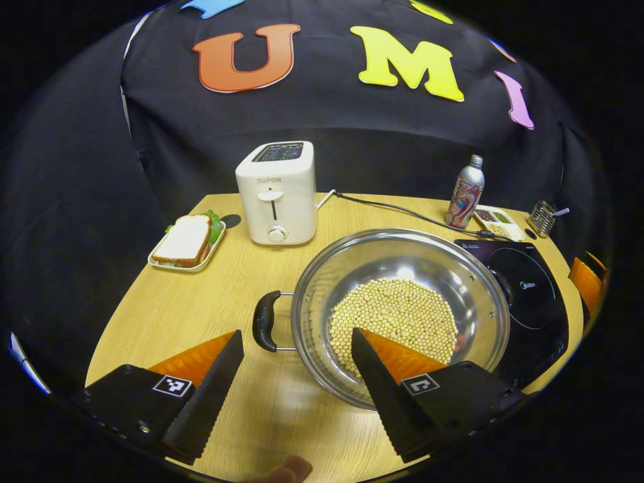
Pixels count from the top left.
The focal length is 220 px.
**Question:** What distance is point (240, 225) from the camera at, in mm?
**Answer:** approx. 417 mm

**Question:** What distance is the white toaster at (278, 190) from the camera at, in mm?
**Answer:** approx. 292 mm

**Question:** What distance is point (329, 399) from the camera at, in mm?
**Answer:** approx. 170 mm

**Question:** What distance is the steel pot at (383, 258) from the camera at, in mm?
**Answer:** approx. 295 mm

